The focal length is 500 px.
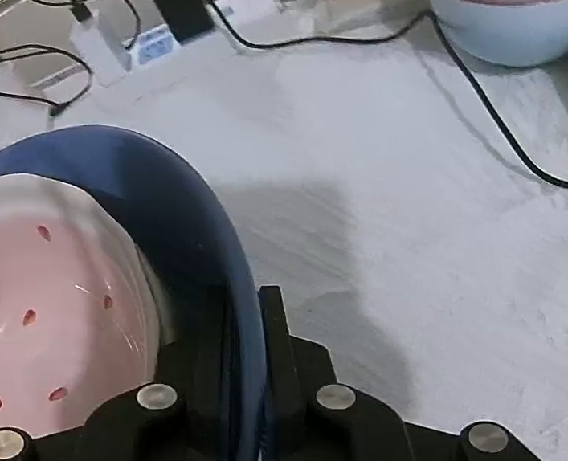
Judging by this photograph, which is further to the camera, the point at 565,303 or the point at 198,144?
the point at 198,144

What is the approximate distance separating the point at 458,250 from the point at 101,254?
0.570ft

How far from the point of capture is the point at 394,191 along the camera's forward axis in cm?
27.4

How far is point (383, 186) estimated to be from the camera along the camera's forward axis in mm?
278

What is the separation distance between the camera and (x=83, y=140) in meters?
0.14

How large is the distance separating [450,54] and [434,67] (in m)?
0.03

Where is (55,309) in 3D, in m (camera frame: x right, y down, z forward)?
(-0.078, 0.029, 0.157)

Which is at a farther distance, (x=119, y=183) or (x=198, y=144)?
(x=198, y=144)

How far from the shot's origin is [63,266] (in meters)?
0.15

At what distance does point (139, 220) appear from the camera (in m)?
0.14

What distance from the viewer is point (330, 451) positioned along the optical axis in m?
0.08

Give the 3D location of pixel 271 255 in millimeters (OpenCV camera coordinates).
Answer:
(-7, 14, 277)

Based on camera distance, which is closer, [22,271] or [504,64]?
[22,271]

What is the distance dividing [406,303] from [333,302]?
0.123ft

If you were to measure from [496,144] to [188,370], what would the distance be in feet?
0.78

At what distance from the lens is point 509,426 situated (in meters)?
0.18

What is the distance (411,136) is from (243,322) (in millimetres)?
226

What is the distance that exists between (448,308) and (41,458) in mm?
194

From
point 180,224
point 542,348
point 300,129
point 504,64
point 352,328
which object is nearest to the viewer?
point 180,224

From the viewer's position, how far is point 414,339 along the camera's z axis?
0.22 meters

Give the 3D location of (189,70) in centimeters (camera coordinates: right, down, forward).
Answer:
(-8.3, -14.1, 41.3)

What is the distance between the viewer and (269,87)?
368 mm

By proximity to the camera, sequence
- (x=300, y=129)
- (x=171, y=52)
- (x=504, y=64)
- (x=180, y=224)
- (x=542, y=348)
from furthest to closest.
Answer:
1. (x=171, y=52)
2. (x=300, y=129)
3. (x=504, y=64)
4. (x=542, y=348)
5. (x=180, y=224)
